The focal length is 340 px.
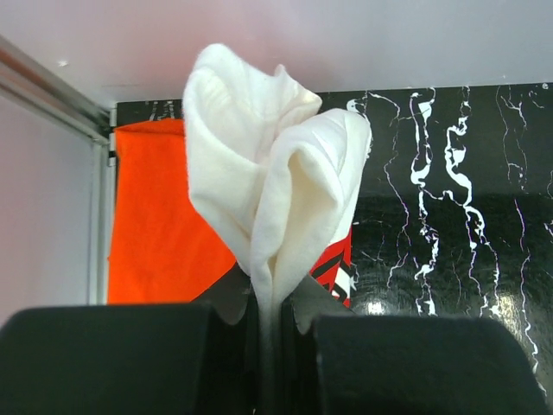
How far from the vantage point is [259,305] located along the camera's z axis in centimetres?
8.8

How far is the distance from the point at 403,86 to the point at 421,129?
0.168ft

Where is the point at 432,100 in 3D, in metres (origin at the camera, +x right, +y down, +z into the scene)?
(0.172, -0.122, 0.371)

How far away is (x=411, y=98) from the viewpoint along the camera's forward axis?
37.2 cm

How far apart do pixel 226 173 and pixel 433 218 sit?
316mm

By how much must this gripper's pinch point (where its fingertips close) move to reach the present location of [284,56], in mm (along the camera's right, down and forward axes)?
(8, -157, 151)

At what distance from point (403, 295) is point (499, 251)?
113mm

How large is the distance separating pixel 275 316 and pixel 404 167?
0.318m

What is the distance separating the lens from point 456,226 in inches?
13.94

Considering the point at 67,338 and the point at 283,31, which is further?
the point at 283,31

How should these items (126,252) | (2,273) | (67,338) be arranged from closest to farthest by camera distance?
(67,338), (2,273), (126,252)

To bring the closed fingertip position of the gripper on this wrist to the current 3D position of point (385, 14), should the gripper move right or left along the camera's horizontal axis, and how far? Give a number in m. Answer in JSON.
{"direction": "right", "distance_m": 0.082}

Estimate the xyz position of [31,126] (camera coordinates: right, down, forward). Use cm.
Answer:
(-22.3, -7.6, 30.2)

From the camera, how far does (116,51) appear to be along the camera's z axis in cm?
28.0

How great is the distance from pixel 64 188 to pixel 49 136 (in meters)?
0.054

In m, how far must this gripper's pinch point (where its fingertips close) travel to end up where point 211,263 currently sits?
0.200

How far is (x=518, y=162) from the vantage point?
360 millimetres

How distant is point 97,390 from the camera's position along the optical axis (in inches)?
1.15

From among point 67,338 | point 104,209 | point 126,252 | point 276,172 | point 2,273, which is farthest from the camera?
point 104,209

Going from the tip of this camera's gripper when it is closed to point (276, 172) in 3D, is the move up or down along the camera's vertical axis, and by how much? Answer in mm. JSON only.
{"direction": "up", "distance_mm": 29}

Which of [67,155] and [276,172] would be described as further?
[67,155]

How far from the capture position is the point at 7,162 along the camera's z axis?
0.896ft

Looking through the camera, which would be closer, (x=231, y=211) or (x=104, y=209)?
(x=231, y=211)

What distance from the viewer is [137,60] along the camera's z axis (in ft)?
0.968

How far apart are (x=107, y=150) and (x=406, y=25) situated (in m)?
0.338

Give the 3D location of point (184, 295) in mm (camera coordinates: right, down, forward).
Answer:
(-93, 84, 336)

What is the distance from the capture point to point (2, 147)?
0.269m
